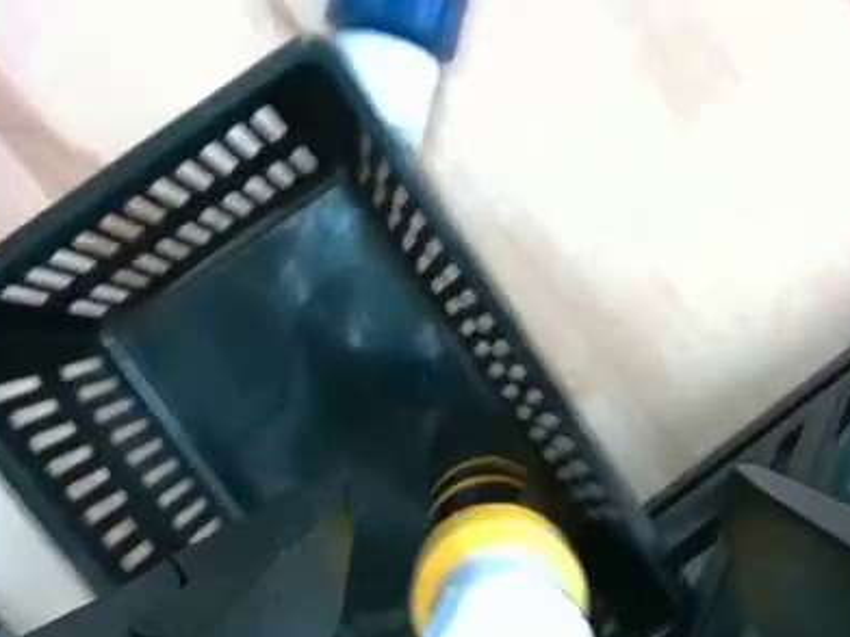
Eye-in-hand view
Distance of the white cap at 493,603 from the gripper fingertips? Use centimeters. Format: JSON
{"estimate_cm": 2}

